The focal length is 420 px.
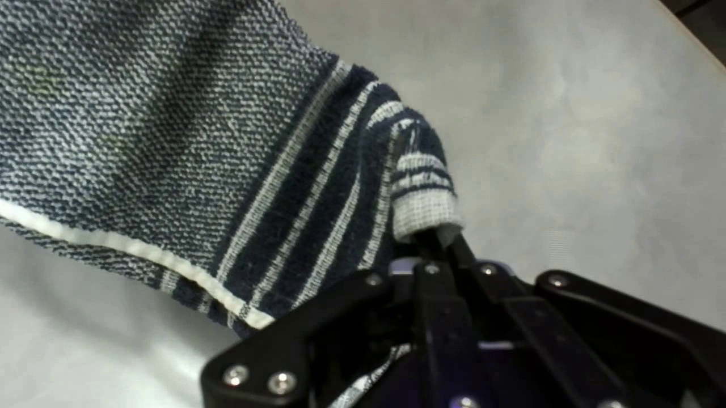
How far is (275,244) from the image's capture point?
0.528 ft

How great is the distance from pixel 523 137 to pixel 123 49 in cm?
26.6

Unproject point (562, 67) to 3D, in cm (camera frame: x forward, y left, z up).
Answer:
(32.9, -15.7, 11.0)

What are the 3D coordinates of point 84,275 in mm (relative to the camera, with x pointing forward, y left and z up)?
(222, 149, -37)

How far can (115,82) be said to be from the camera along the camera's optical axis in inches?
5.63

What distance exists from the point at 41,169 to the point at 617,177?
1.233ft

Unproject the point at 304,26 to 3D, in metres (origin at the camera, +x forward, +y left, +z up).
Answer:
(0.265, 0.037, 0.115)

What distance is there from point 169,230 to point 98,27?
7.3cm

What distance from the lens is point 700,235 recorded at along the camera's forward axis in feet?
1.211

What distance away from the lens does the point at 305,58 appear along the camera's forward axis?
6.25 inches

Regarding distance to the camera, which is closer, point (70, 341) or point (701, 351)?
point (701, 351)

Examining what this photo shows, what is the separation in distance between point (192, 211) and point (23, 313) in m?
0.135

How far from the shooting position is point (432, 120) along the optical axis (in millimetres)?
291

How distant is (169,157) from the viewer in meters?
0.153

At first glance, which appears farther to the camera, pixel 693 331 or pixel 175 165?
pixel 175 165

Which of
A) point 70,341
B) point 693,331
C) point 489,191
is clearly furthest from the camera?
point 489,191

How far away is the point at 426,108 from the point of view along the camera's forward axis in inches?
11.43

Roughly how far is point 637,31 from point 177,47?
37.8 cm

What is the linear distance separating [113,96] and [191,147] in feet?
0.096

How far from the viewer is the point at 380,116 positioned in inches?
6.53

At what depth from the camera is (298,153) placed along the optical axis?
161mm

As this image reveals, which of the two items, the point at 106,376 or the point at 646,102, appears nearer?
the point at 106,376

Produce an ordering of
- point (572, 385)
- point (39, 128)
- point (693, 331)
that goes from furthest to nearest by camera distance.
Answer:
1. point (39, 128)
2. point (693, 331)
3. point (572, 385)
